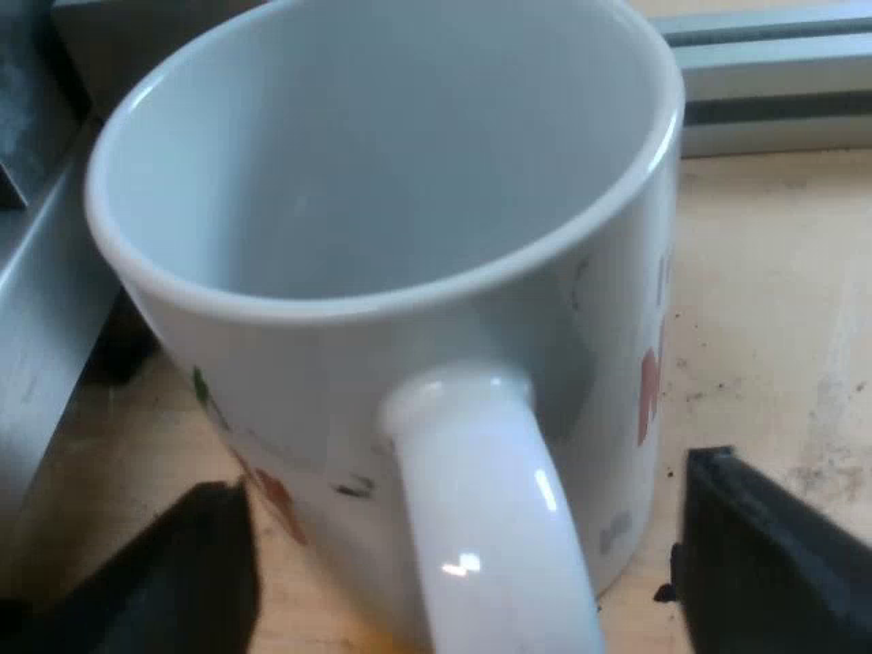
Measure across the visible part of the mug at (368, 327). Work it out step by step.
Real span ≈ 7.3 cm
Edges: (150, 327), (661, 327)
Span in pixels = 661 − 150 = 511 px
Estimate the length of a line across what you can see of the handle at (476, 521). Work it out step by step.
Real span ≈ 1.7 cm
Edges: (414, 536), (566, 500)
Span in pixels = √((566 − 414)² + (536 − 500)²) = 156 px
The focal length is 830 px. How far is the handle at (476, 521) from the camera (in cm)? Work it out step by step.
Distance from the camera = focal length × real span ÷ span in pixels = 830 × 1.7 ÷ 156 = 9.0 cm
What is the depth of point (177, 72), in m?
0.133
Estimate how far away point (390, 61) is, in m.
0.151
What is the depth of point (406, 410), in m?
0.098
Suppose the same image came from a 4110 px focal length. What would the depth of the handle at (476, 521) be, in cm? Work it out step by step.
Distance from the camera = focal length × real span ÷ span in pixels = 4110 × 1.7 ÷ 156 = 44.8 cm
